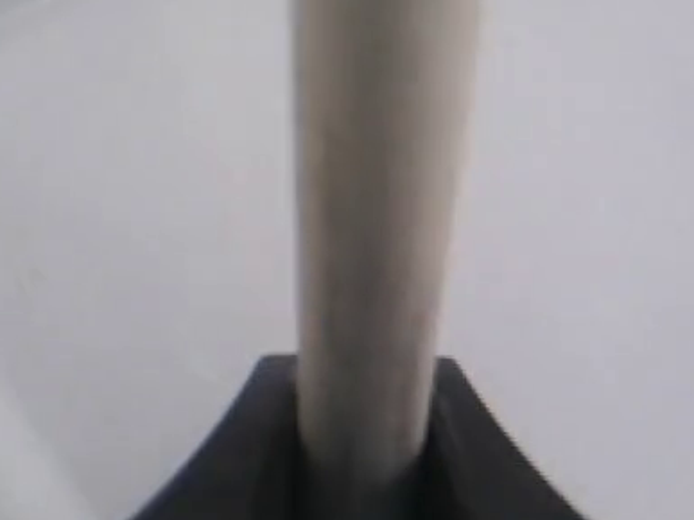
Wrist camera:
distance camera the surface at (138, 442)
Report lengths in inches. Just the number. 7.0
Given the surface at (43, 92) and the surface at (684, 103), return the one farther from the camera. surface at (684, 103)
Please report the distance between the lens and the spot near (22, 155). Report lengths in inches. Just the number. 6.1
What is the direct line distance between the spot near (22, 155) and the surface at (574, 454)? Report lengths in inches. Just the number. 5.2
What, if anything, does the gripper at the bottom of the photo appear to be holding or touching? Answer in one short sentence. The dark gripper appears to be holding a long, smooth, beige-grey object between its fingers.
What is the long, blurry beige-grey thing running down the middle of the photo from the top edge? A smooth, rod-like object
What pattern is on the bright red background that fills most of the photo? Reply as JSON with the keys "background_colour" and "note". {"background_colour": "pale grey", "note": "The background is not bright red; it is a plain, pale grey surface with no clear pattern."}
